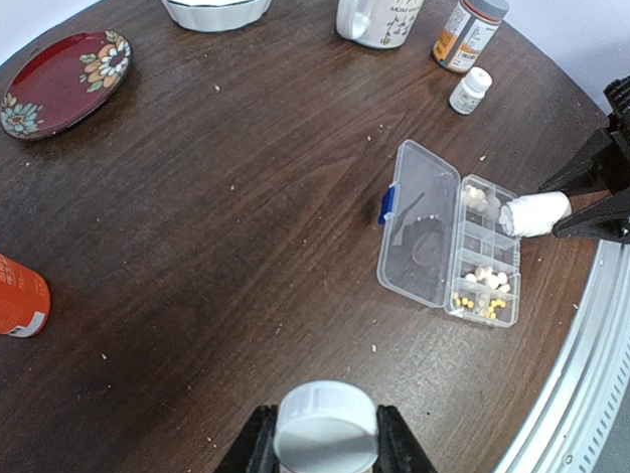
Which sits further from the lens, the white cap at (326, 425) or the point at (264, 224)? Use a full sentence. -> Depth comparison of the point at (264, 224) and the white cap at (326, 425): the farther is the point at (264, 224).
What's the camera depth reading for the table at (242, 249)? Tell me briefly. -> The table at (242, 249) sits 9.6 inches from the camera.
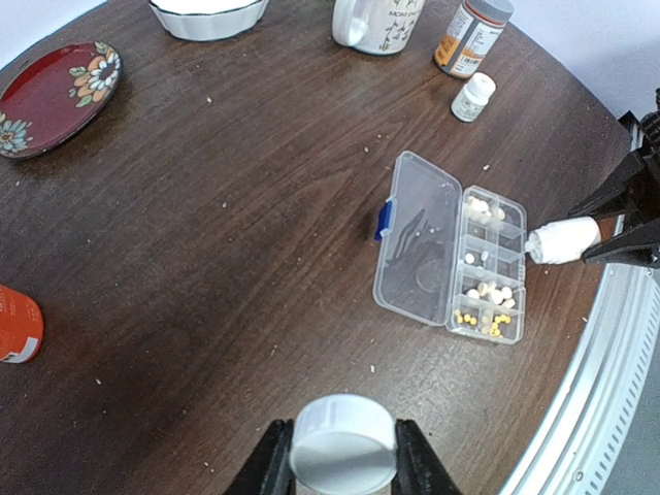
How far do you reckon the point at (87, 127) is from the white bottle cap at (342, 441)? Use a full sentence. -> Measured point to point, the point at (87, 127) and the white bottle cap at (342, 441) are 13.2 inches apart.
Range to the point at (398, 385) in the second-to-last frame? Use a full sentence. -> The z-distance from the camera to the point at (398, 385) in the second-to-last frame is 8.8 inches.
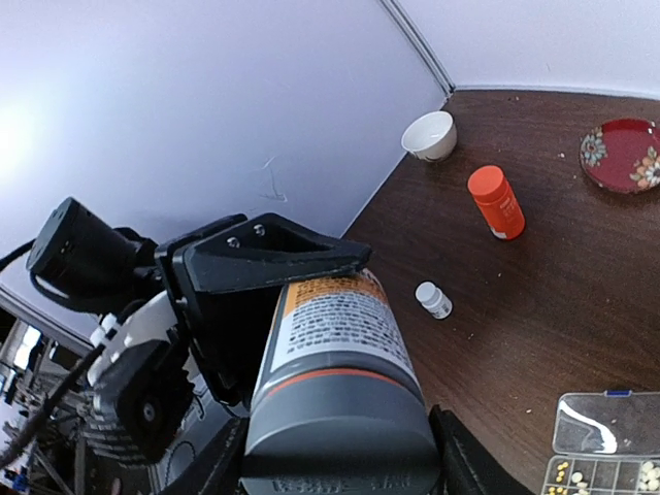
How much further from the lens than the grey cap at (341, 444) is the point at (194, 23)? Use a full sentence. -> The depth gap between the grey cap at (341, 444) and the farther point at (194, 23) is 17.8 inches.
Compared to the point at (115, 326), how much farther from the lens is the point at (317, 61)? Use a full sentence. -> The difference in camera distance, the point at (317, 61) minus the point at (115, 326), is 21.2 inches.
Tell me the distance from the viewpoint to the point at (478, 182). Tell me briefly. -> The scene depth at the point at (478, 182) is 17.0 inches.
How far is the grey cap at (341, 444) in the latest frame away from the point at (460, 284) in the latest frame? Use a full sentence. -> The distance separating the grey cap at (341, 444) in the latest frame and the point at (460, 284) in the latest frame is roughly 17.9 inches.
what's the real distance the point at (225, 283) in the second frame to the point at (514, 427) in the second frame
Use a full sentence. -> A straight line from the point at (225, 283) in the second frame to the point at (514, 427) in the second frame would be 10.0 inches long.
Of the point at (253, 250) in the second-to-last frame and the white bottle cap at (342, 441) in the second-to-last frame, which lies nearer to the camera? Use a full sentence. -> From the camera's viewpoint, the closer of the point at (253, 250) in the second-to-last frame and the white bottle cap at (342, 441) in the second-to-last frame is the white bottle cap at (342, 441) in the second-to-last frame.
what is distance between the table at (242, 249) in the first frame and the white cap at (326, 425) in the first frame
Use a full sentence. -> The distance from the table at (242, 249) in the first frame to the white cap at (326, 425) in the first frame is 7.2 inches.
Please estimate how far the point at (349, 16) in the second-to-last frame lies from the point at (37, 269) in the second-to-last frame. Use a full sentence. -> A straight line from the point at (349, 16) in the second-to-last frame to the point at (37, 269) in the second-to-last frame would be 13.8 inches long.
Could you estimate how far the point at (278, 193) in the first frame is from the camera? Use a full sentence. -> The point at (278, 193) in the first frame has a depth from the camera of 10.4 inches.
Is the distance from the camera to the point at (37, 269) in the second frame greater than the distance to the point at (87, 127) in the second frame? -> No
